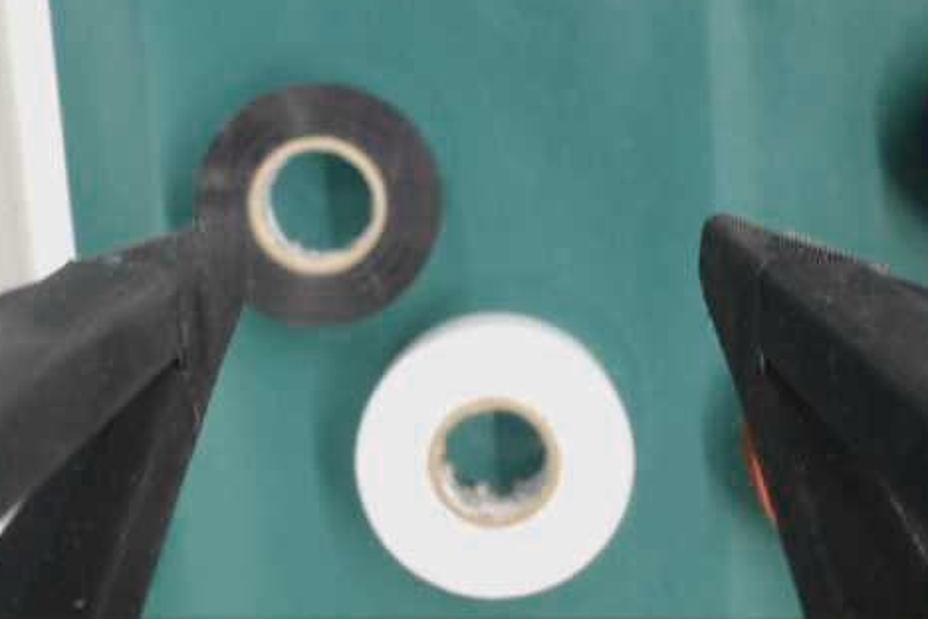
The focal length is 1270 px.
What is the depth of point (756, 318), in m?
0.144
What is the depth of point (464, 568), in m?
0.353
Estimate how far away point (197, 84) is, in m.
0.362
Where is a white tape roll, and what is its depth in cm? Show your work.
Position in the image: (470, 542)
Endpoints: (396, 557), (594, 359)
Size in pixels = sqrt((594 - 396)^2 + (557 - 359)^2) = 280 px
Real size: about 7.8 cm
Distance from the camera = focal length * real size / size in pixels = 1270 * 7.8 / 280 = 35.4 cm
